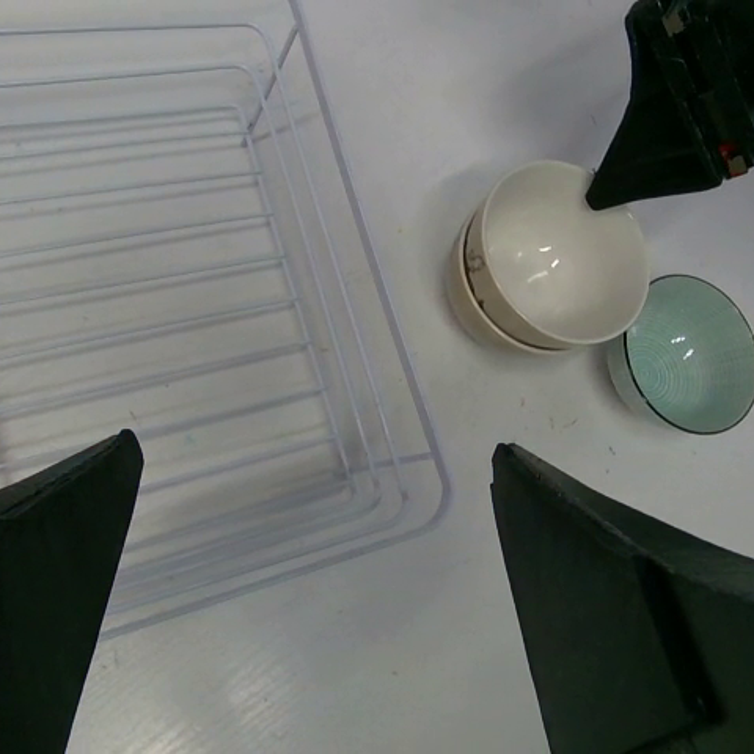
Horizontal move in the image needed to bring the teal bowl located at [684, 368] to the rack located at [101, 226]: left.
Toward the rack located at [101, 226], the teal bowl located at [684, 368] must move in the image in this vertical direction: up.
